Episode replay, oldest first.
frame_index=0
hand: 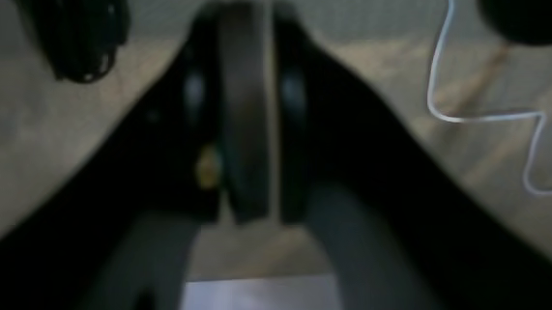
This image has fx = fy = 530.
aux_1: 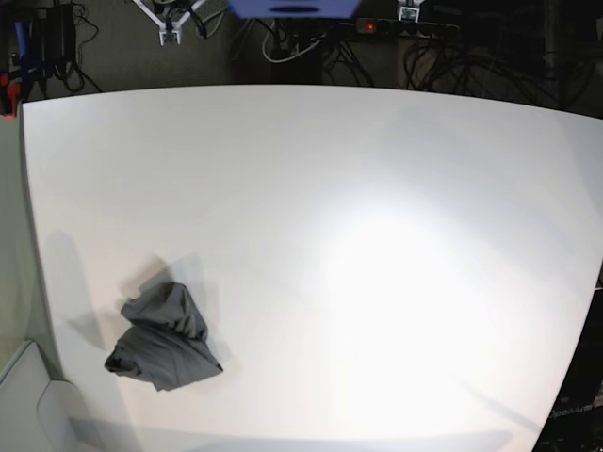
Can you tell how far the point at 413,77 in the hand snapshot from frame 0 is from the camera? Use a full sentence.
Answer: The range from the camera to the point at 413,77 in the hand snapshot from frame 0 is 814 millimeters.
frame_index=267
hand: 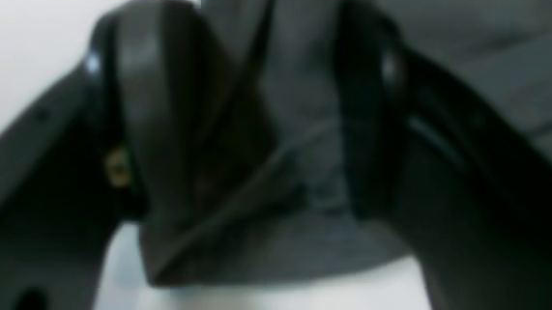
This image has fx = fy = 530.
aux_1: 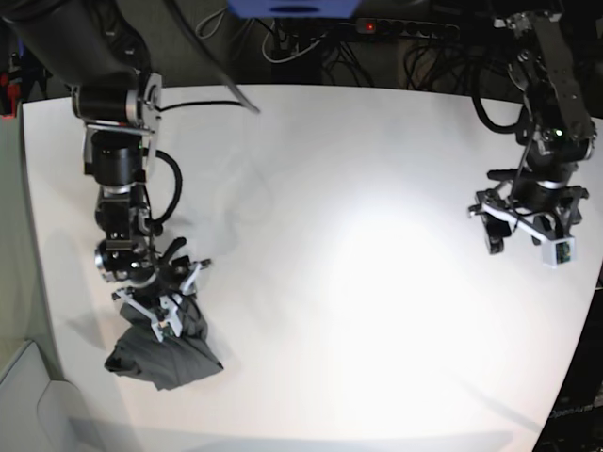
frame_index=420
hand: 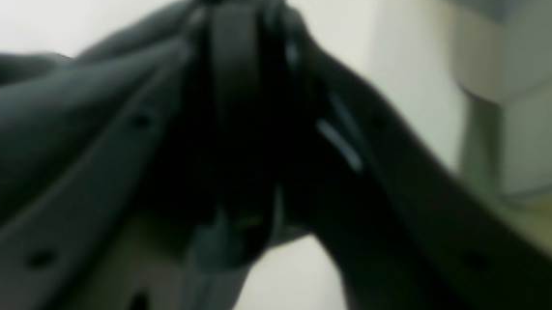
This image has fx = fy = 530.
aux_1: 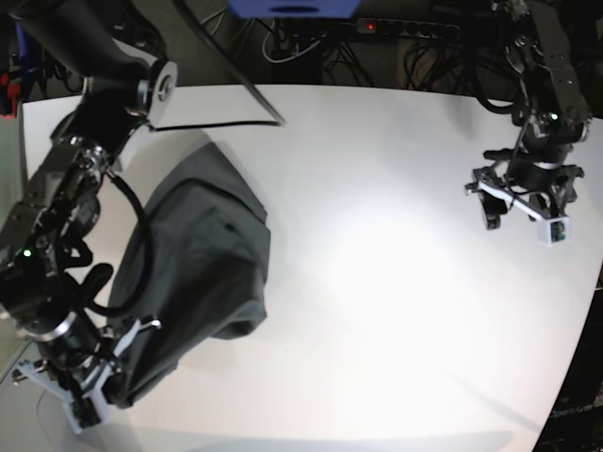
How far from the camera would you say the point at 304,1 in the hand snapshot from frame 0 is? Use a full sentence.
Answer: From the lens, the point at 304,1 in the hand snapshot from frame 0 is about 693 millimeters away.
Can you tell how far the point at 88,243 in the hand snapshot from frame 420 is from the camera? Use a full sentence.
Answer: The point at 88,243 in the hand snapshot from frame 420 has a depth from the camera of 63 millimeters.
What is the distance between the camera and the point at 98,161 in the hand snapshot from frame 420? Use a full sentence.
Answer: Relative to the camera, the point at 98,161 in the hand snapshot from frame 420 sits at a depth of 77 millimeters.
